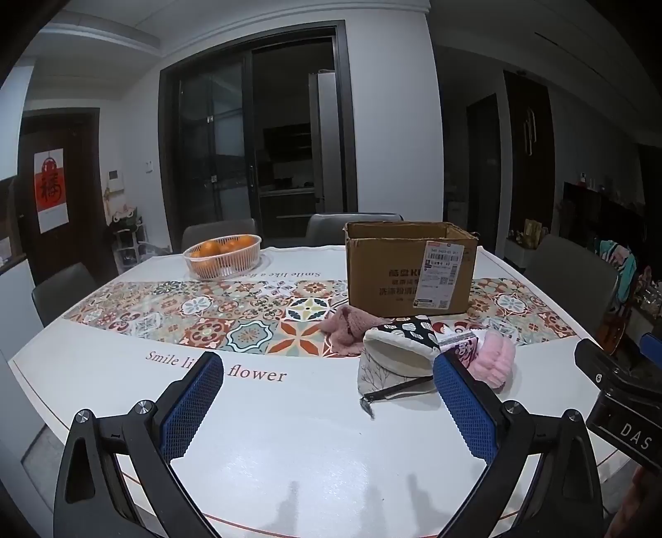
camera range to the point at (249,303): 21.4 inches
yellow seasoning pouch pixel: No yellow seasoning pouch visible
the table near (289,434) depth: 9.8 inches
black-and-white patterned pouch in view: Yes
